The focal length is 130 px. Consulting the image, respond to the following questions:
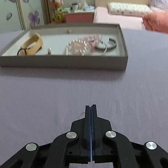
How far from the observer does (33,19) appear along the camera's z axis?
1.652 meters

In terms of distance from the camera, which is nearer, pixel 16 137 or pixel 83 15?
pixel 16 137

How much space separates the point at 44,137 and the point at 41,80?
120mm

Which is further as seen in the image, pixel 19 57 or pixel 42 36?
pixel 42 36

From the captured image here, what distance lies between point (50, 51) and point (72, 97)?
16.0 cm

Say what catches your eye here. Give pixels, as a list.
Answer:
- silver bangle [109,44]

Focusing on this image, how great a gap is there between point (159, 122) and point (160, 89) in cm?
7.3

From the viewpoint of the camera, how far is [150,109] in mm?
182

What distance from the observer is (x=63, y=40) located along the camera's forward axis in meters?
0.376

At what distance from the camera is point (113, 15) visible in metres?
1.549

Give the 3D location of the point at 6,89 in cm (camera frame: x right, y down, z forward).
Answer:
(-16.3, 1.3, 23.7)

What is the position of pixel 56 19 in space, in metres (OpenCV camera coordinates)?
(-0.493, -1.105, 1.985)

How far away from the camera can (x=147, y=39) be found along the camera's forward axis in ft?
1.194

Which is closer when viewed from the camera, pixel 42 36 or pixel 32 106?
pixel 32 106

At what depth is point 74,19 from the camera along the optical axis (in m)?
1.842

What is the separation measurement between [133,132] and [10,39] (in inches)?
20.62

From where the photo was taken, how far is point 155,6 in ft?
5.201

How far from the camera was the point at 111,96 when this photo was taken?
0.691 feet
